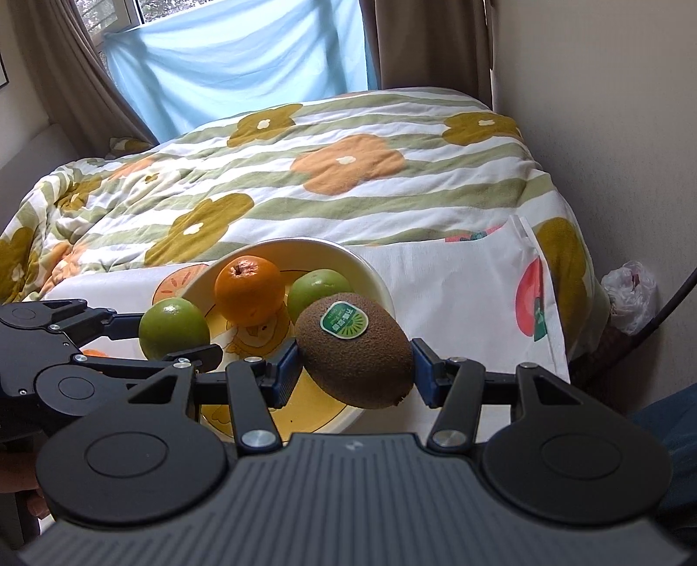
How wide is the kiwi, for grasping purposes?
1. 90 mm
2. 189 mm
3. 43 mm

3.

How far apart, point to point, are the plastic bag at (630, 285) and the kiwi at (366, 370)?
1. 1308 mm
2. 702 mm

2.

